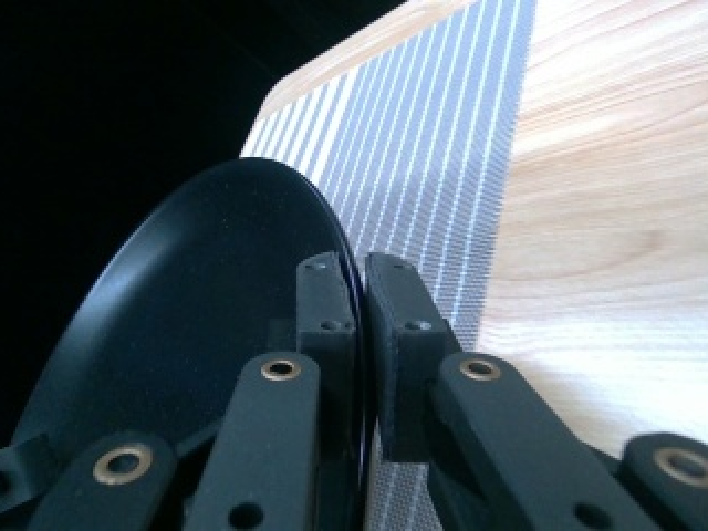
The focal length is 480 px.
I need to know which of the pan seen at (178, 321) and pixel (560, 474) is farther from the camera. the pan seen at (178, 321)
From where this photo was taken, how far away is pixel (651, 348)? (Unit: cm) 16.1 cm
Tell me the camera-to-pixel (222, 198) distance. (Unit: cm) 19.2 cm
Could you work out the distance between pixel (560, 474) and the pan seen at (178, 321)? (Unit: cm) 17.7 cm
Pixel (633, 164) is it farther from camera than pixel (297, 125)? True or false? false
